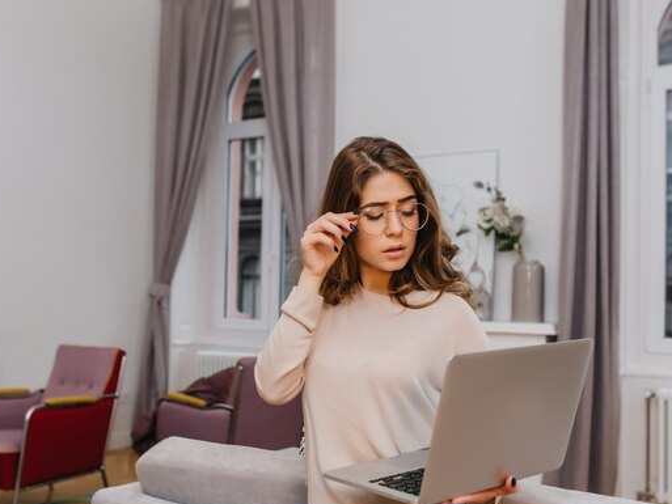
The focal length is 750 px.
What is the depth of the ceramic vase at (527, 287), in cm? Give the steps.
Edges: (528, 260), (527, 322)
Physical span: about 35.2 cm
Span in the image = sqrt((528 - 527)^2 + (322 - 260)^2) = 62 px
Distance = focal length * physical span / span in the image = 750 * 35.2 / 62 = 425.8 cm
